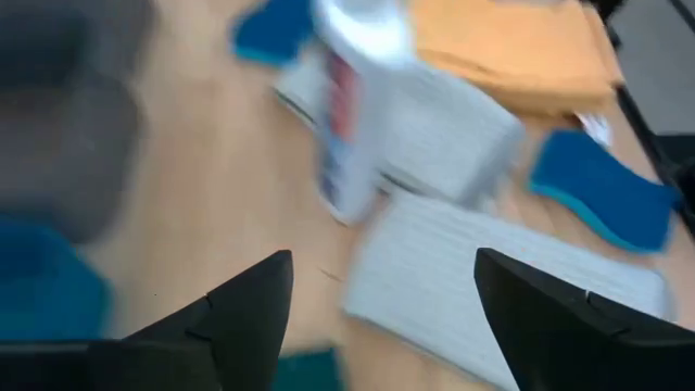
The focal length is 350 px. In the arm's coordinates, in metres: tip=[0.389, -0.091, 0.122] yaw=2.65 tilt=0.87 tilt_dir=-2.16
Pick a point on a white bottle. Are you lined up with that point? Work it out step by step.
White bottle: at (363, 28)
Where the gripper would land, going straight down: (342, 331)
Error right in the image ≈ -0.008 m (measured parallel to the ground, though from here the point appears right of the landing spot)
Error up in the image ≈ 0.080 m
Image right, in the arm's axes = (cos(yaw), sin(yaw)) = (cos(2.65), sin(2.65)) = (-0.882, 0.472)
Image up, in the arm's axes = (-sin(yaw), cos(yaw)) = (-0.472, -0.882)
Move = error right × image right + error up × image up = -0.008 × (-0.882, 0.472) + 0.080 × (-0.472, -0.882) = (-0.031, -0.074) m
New position = tip + move = (0.389, -0.091) + (-0.031, -0.074) = (0.358, -0.165) m
Length of the move = √((-0.031)² + (-0.074)²) = 0.080 m
Lined up (within 0.02 m)? 0.080 ≥ 0.02, so no
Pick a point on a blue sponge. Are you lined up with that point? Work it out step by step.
Blue sponge: at (621, 204)
Where the gripper would land, going straight down: (342, 331)
Error right in the image ≈ 0.217 m
Error up in the image ≈ 0.094 m
Image right, in the arm's axes = (cos(yaw), sin(yaw)) = (cos(2.65), sin(2.65)) = (-0.882, 0.472)
Image up, in the arm's axes = (-sin(yaw), cos(yaw)) = (-0.472, -0.882)
Move = error right × image right + error up × image up = 0.217 × (-0.882, 0.472) + 0.094 × (-0.472, -0.882) = (-0.236, 0.020) m
New position = tip + move = (0.389, -0.091) + (-0.236, 0.020) = (0.153, -0.071) m
Length of the move = √((-0.236)² + 0.020²) = 0.237 m
Lined up (within 0.02 m)? 0.237 ≥ 0.02, so no
